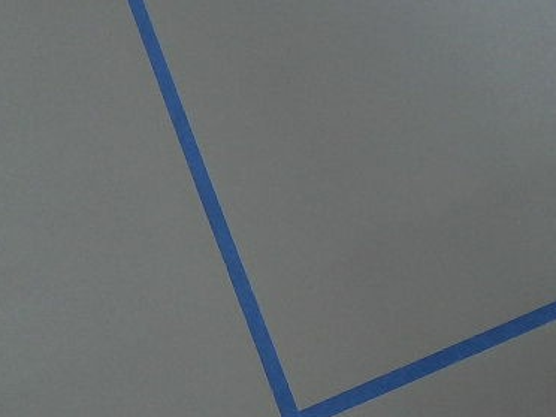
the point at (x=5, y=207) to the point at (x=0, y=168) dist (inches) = 1.1
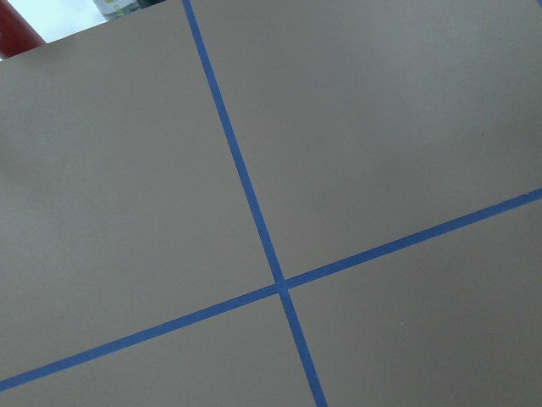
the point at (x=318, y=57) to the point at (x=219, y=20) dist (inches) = 5.4
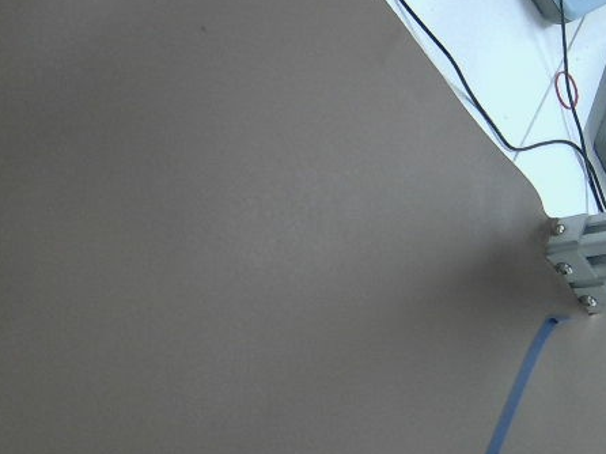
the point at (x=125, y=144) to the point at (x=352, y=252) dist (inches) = 5.1
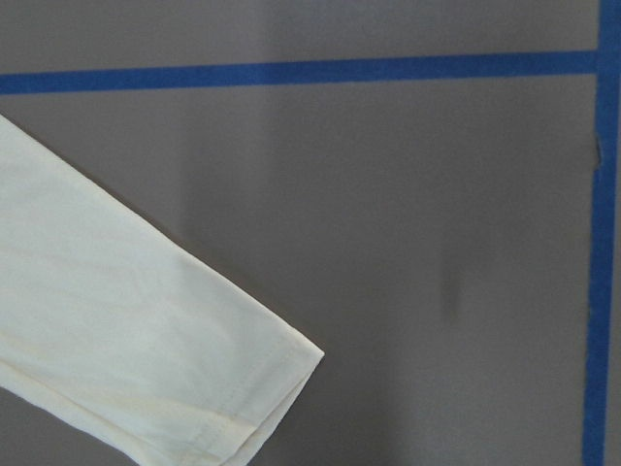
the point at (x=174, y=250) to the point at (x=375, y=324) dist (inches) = 4.0
